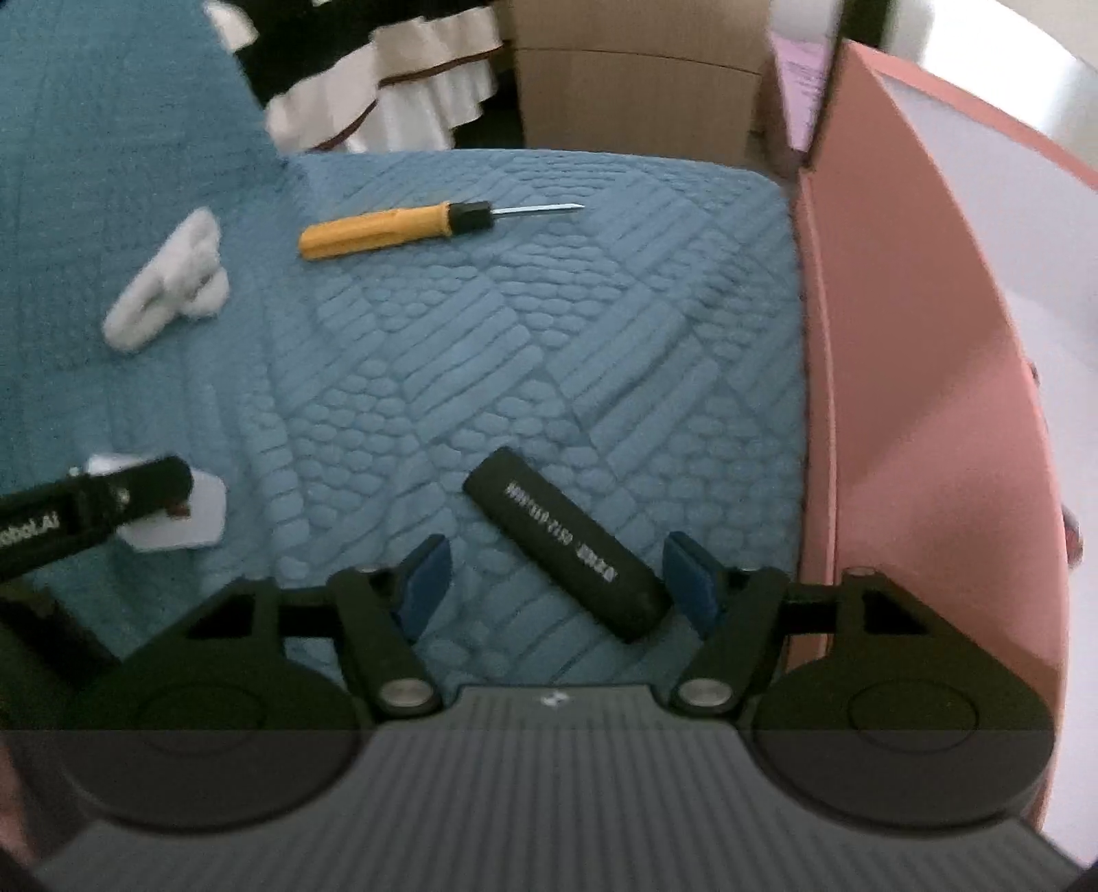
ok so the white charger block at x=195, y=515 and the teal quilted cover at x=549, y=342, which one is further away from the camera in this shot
the teal quilted cover

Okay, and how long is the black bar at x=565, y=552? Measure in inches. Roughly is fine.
3 in

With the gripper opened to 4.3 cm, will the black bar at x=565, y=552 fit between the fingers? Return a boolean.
true

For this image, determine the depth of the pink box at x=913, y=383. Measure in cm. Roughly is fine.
11 cm

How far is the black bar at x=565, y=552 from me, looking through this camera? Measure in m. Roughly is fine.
0.17 m

